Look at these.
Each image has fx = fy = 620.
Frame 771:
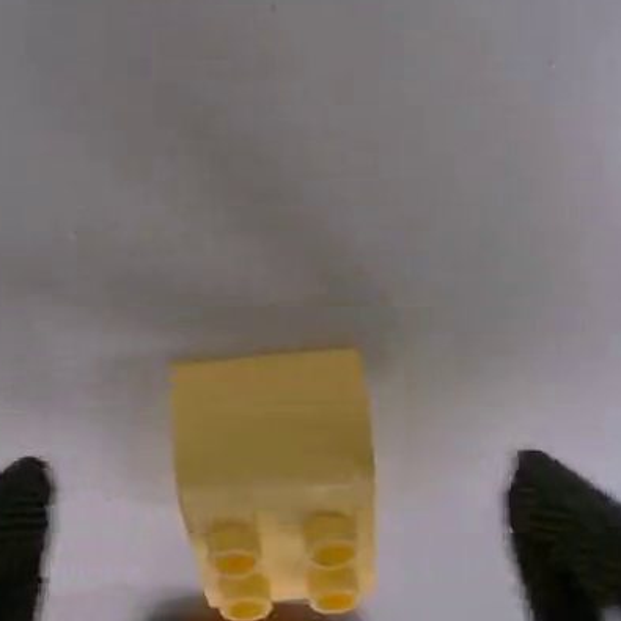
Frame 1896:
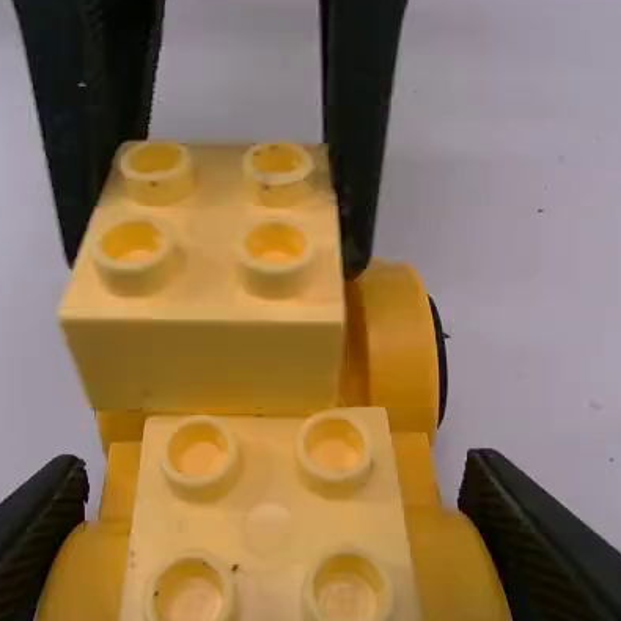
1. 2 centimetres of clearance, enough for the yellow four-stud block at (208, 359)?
No.
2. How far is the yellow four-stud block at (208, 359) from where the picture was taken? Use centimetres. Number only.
7.4
